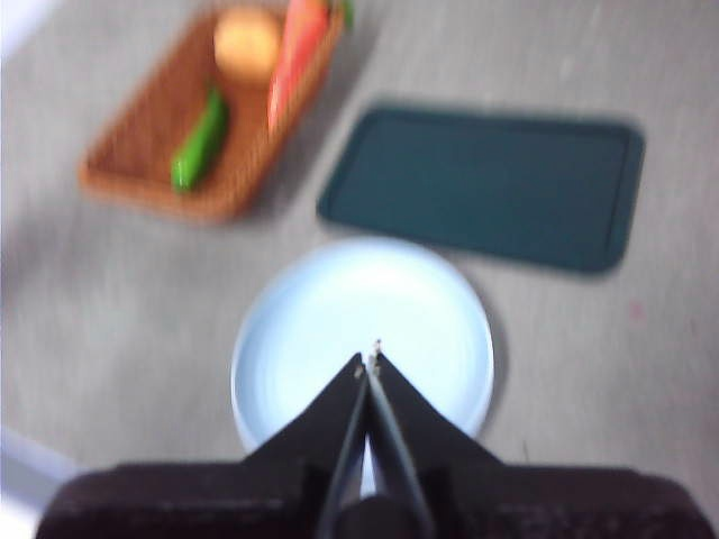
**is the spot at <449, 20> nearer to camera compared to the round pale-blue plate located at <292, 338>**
nope

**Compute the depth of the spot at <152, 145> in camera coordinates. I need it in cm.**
It's about 54.1 centimetres away.

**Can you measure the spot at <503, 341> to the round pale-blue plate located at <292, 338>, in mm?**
approx 171 millimetres

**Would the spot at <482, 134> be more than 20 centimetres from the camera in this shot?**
yep

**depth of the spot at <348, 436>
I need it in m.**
The spot at <348, 436> sits about 0.091 metres away.

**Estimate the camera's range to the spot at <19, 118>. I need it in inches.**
26.6 inches from the camera.

